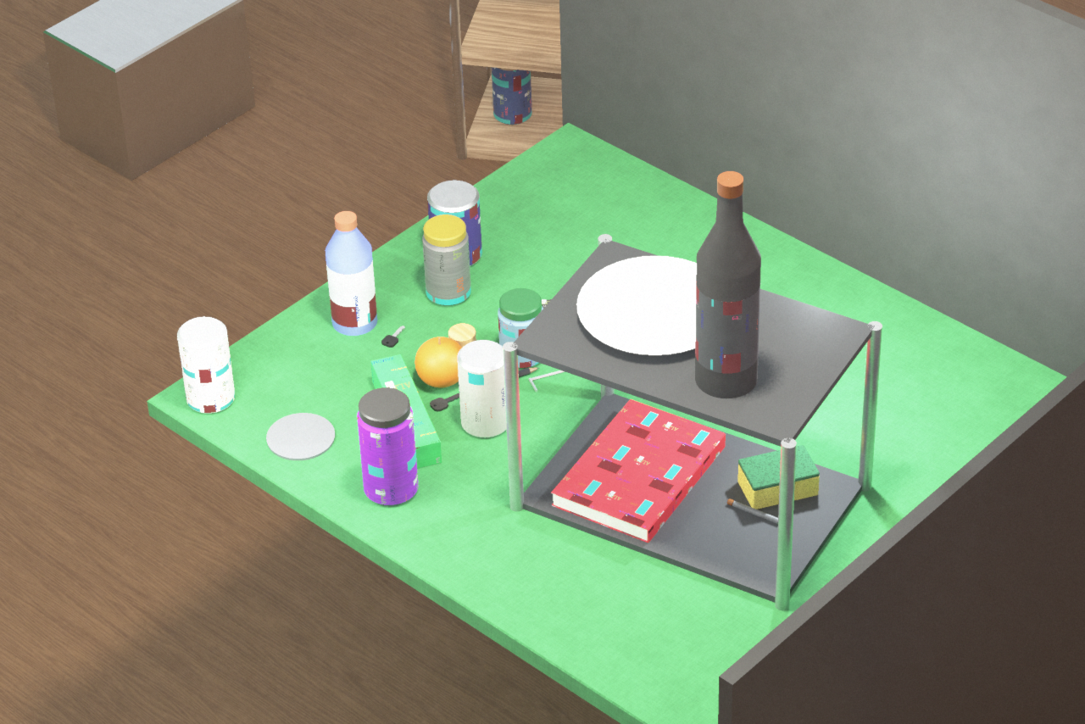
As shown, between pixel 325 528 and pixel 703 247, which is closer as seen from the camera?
pixel 703 247

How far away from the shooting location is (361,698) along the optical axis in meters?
4.561

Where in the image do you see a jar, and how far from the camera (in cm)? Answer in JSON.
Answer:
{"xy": [387, 446], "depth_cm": 358.6}

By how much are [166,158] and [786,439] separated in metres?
2.637

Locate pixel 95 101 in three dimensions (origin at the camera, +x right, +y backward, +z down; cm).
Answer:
(-88.8, -558.9, -51.8)

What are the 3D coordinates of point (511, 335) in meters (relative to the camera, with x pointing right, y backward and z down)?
(-0.042, -3.820, -0.036)

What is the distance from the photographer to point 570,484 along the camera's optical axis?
3.633 m

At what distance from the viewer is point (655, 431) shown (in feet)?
12.162

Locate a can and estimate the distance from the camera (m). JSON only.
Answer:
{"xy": [481, 388], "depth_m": 3.694}

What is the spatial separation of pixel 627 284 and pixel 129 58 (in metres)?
2.219

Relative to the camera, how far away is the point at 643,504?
360.1cm

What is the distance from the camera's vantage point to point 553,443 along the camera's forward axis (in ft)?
12.279

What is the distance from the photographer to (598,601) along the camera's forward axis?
138.43 inches

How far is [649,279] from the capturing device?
140.08 inches

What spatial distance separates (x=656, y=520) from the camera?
3.578 m

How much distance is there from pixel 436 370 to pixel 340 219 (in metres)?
0.248

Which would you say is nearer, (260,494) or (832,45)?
(832,45)

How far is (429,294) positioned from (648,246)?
334 millimetres
